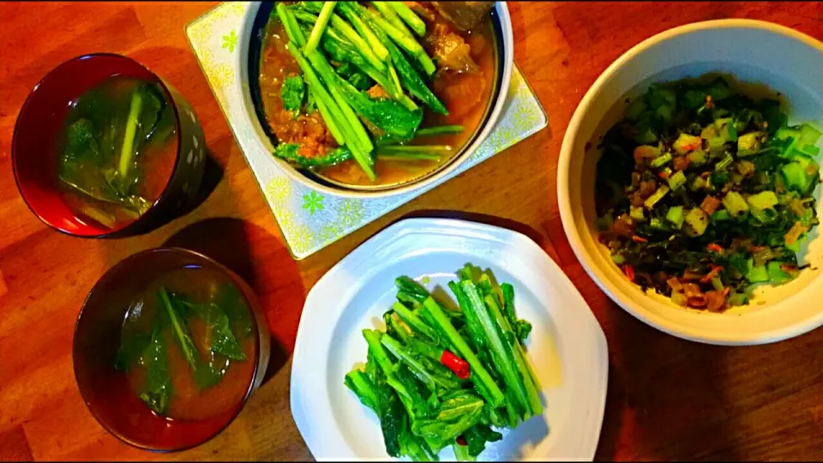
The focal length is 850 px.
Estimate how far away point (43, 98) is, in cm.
49.8
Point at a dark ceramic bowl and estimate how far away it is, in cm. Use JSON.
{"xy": [107, 342], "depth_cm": 51.3}
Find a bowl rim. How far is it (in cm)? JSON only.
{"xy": [256, 342], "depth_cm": 49.0}
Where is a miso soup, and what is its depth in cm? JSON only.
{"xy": [189, 345], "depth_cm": 51.5}
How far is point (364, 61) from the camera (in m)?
0.462
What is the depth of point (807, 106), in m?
0.476
